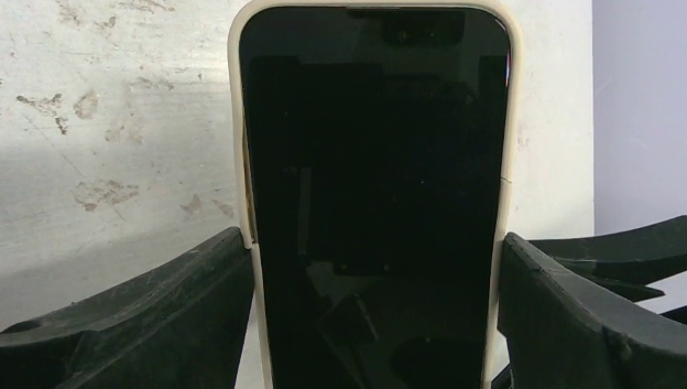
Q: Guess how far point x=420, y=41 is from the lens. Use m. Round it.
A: 0.12 m.
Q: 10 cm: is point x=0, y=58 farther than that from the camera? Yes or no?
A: Yes.
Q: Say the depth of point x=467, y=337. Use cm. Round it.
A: 14 cm.
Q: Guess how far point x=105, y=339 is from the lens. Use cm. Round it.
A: 8 cm.
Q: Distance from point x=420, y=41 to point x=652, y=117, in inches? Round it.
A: 26 in.
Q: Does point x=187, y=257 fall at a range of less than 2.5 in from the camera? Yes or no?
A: No.
